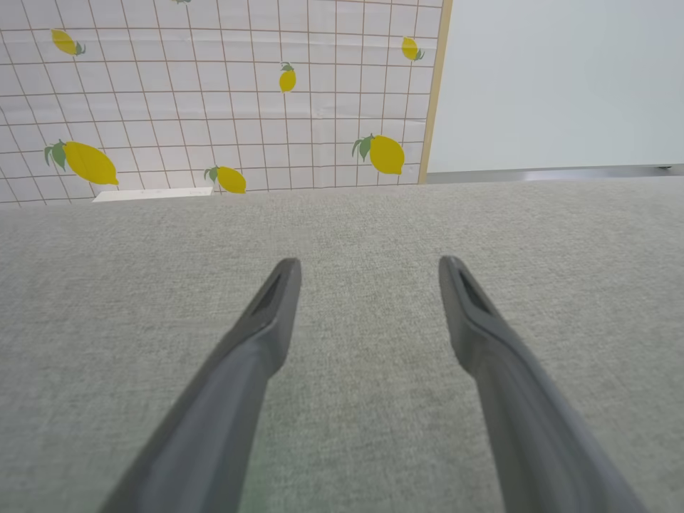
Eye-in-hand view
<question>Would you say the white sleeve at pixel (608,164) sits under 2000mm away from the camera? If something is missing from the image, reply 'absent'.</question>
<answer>absent</answer>
